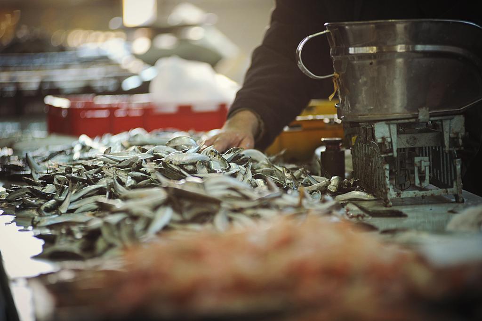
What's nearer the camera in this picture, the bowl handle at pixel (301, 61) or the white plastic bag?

bowl handle

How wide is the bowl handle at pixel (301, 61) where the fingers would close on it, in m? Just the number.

0.08

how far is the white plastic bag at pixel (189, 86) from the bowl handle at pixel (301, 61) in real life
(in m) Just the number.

1.19

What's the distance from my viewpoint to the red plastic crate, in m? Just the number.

2.24

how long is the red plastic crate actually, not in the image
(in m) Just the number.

0.55

